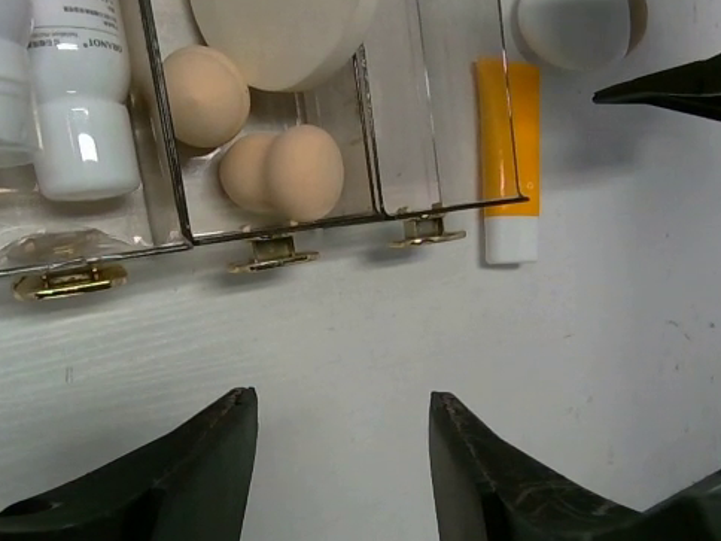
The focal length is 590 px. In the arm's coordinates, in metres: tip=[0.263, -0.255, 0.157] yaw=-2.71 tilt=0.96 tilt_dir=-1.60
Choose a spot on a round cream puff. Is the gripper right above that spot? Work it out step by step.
Round cream puff: pixel (283, 27)
Going straight down, the gripper lands at: (190, 358)
Offset right in the image ≈ 0.024 m
Offset up in the image ≈ 0.134 m
Image right, in the arm's axes = (cos(yaw), sin(yaw)) = (cos(-2.71), sin(-2.71)) = (-0.908, -0.418)
Image up, in the arm's axes = (-sin(yaw), cos(yaw)) = (0.418, -0.908)
Move = offset right · image right + offset up · image up = 0.024 · (-0.908, -0.418) + 0.134 · (0.418, -0.908) = (0.034, -0.132) m
New position = tip + move = (0.263, -0.255) + (0.034, -0.132) = (0.297, -0.387) m
Length of the move = √(0.034² + (-0.132)²) = 0.136 m
Lined up (within 0.02 m)? 0.136 ≥ 0.02, so no
